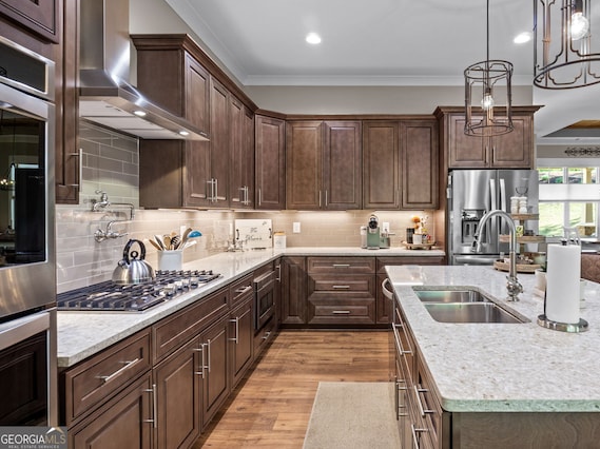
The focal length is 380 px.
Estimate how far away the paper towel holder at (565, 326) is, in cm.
125.9
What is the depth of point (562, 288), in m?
1.246
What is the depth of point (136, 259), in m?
2.162
